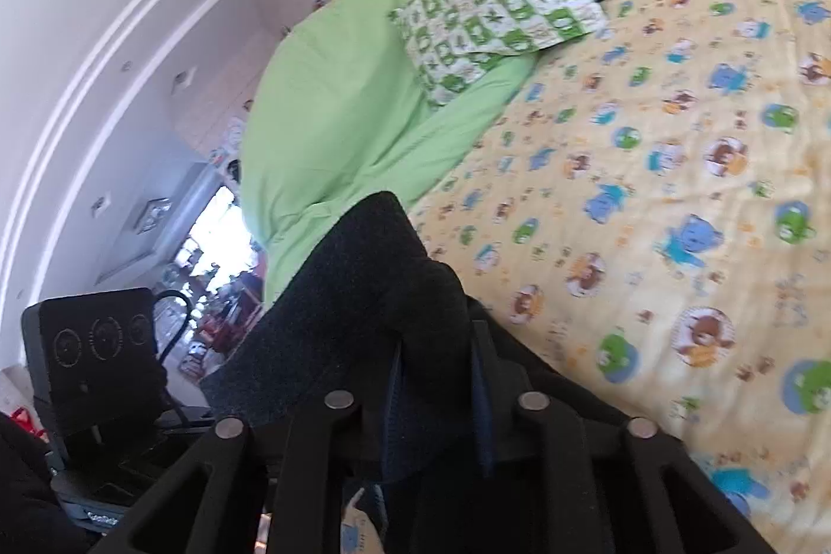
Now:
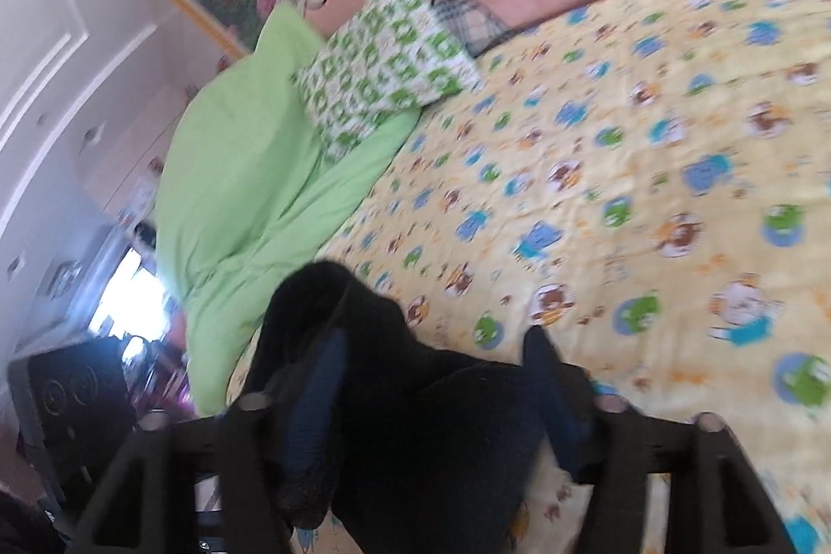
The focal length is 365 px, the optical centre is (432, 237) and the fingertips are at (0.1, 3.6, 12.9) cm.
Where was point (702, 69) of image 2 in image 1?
out of view
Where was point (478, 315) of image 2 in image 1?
[606, 330]
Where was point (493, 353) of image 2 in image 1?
[618, 390]
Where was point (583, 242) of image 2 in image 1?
[750, 254]
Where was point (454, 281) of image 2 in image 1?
[579, 273]
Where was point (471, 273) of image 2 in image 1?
[603, 268]
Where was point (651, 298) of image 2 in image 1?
out of view
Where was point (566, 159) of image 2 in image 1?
[726, 136]
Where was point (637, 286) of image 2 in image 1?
[817, 341]
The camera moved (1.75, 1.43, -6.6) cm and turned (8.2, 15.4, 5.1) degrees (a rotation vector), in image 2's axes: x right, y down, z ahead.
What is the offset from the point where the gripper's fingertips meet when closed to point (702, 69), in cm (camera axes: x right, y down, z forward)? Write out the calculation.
In image 1: out of view, so can't triangulate
Depth by eye: about 19.6 cm
Right of the camera: about 20.3 cm
Down from the camera: about -12.7 cm
Offset = (right, down, depth) - fingertips = (20.3, -12.7, 19.6) - (0.1, 3.6, 12.9) = (20.2, -16.3, 6.7) cm
Between the fingers? no
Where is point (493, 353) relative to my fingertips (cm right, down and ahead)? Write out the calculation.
In image 1: (618, 390)
Lens distortion: too large to triangulate
Depth by eye: about 22.1 cm
Right of the camera: about 3.9 cm
Down from the camera: about 7.4 cm
Offset = (right, down, depth) - fingertips = (3.9, 7.4, 22.1) - (0.1, 3.6, 12.9) = (3.8, 3.8, 9.2) cm
Between the fingers? no
